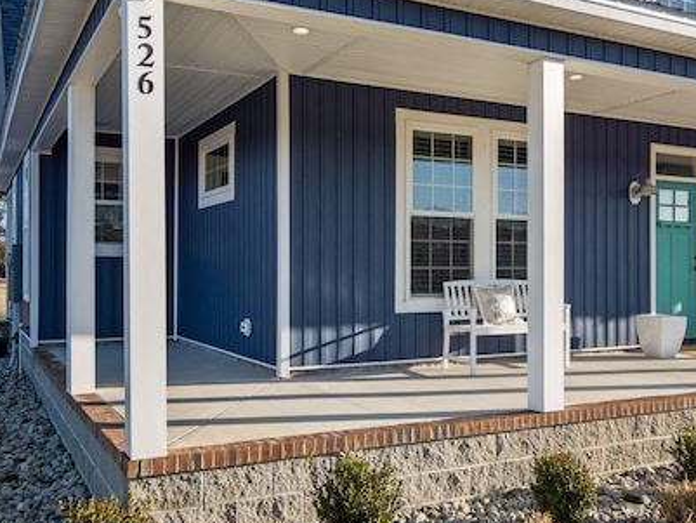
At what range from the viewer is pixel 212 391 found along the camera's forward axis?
5.23m

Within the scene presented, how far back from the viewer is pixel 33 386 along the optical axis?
26.4 feet

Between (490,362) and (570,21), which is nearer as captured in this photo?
(570,21)

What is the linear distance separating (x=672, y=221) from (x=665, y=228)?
0.13m

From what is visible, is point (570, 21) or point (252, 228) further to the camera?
point (252, 228)

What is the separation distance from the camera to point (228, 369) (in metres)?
6.36

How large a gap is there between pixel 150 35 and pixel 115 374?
11.3ft

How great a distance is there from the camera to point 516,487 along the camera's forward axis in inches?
171

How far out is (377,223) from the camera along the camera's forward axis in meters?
6.40

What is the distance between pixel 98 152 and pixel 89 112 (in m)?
3.30

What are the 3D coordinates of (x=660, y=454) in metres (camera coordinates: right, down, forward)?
(2.12, 1.31, 4.86)

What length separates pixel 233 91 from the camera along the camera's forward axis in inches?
266

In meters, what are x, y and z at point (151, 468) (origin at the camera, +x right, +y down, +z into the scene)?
(-0.91, 0.96, 3.42)

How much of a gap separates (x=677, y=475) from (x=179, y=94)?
529 cm

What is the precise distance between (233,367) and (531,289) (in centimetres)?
293

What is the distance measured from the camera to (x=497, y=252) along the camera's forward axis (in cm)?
697

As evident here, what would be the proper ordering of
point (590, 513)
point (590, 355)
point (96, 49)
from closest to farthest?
point (590, 513) → point (96, 49) → point (590, 355)

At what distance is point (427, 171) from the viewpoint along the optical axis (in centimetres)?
666

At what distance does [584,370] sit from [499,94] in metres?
2.60

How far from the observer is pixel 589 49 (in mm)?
4924

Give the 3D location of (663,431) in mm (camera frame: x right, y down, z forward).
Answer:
(2159, 1162, 4889)

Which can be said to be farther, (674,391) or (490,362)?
(490,362)

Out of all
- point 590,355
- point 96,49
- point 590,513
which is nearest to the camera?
point 590,513
